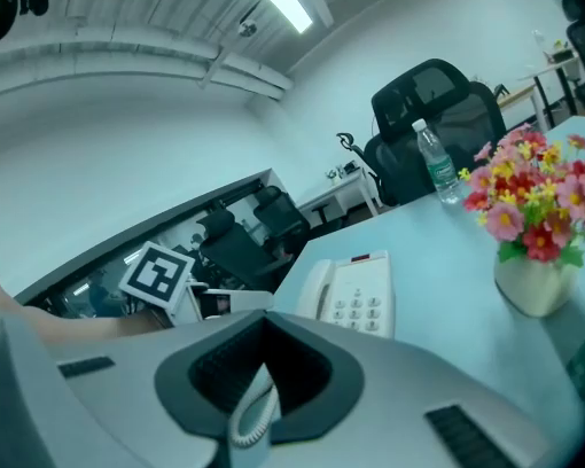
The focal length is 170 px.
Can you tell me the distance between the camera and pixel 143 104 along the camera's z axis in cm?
109.7

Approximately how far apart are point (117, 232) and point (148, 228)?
287 millimetres

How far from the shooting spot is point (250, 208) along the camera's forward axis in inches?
87.64

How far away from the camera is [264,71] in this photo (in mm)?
1672

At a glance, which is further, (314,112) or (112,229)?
(314,112)

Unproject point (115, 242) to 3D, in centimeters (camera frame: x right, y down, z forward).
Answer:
(-125.1, 8.4, 86.5)

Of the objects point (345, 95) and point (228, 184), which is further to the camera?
point (345, 95)

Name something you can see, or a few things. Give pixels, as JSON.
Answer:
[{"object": "coiled cord", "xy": [255, 416]}]

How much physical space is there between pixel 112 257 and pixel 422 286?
5.717 ft

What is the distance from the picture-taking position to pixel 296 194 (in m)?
2.63

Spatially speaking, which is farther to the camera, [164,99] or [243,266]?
[164,99]

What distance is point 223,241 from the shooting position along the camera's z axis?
1.10 m

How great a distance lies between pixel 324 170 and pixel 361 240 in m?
2.35

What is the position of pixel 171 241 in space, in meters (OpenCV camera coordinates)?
(-1.121, 0.084, 1.384)

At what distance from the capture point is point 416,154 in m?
0.48

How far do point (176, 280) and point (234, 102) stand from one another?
122.20 inches

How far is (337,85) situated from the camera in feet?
6.62

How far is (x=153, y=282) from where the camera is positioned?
0.14 metres
